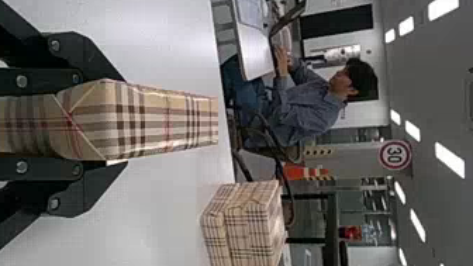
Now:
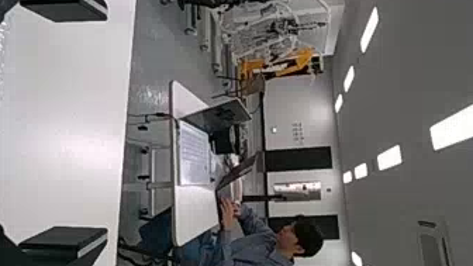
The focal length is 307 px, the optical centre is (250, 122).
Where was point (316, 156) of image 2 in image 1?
[355, 17]
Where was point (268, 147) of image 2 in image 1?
[303, 12]
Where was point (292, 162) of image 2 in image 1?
[329, 26]
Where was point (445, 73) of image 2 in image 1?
out of view
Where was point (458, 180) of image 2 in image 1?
out of view
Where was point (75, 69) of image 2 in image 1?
out of view
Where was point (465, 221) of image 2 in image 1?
out of view
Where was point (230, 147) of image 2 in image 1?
out of view
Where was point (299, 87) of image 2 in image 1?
out of view
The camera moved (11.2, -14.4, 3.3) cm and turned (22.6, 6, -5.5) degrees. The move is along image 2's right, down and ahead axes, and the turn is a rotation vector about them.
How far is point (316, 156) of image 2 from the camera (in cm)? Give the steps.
Same point in image 1: (355, 17)
Lens distortion: small
With the camera's turn undone = (355, 17) rotated by (-22.6, -6, 5.5) degrees = (319, 151)
Parallax in y = 151 - 156 = -5 px, too small to triangulate
Depth by eye ≈ 760.8 cm
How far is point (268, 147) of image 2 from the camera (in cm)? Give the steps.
Same point in image 1: (303, 12)
Lens distortion: small
With the camera's turn undone = (303, 12) rotated by (-22.6, -6, 5.5) degrees = (272, 142)
Parallax in y = 142 - 147 = -5 px, too small to triangulate
Depth by eye ≈ 769.2 cm
